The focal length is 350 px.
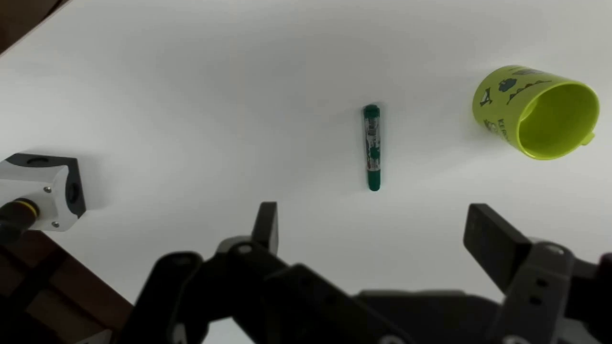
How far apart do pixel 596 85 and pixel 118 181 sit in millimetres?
625

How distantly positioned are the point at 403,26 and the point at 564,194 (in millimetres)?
356

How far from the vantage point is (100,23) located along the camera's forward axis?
375 millimetres

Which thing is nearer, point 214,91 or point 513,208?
point 214,91

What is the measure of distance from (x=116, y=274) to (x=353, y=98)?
1.420ft

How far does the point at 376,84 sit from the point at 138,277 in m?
0.45

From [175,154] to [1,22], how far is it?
3.314 ft

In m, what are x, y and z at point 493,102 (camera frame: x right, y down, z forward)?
(0.212, -0.081, 0.400)

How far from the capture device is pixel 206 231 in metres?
0.51

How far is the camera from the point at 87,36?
380 millimetres

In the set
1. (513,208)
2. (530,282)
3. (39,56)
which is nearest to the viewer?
(530,282)

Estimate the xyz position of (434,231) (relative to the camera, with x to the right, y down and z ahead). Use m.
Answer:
(0.192, 0.087, 0.533)

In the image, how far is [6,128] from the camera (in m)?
0.42

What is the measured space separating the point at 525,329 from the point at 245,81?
1.270ft

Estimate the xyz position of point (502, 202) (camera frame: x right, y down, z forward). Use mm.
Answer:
(286, 42, 517)

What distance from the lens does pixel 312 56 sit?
0.41m

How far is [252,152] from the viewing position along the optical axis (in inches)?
17.91

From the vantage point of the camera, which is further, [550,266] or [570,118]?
[570,118]

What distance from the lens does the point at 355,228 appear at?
0.52m

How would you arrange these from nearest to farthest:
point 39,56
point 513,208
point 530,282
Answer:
point 530,282
point 39,56
point 513,208

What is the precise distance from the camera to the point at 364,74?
0.42m

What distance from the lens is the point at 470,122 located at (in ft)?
1.50

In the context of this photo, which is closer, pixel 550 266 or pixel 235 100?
pixel 550 266
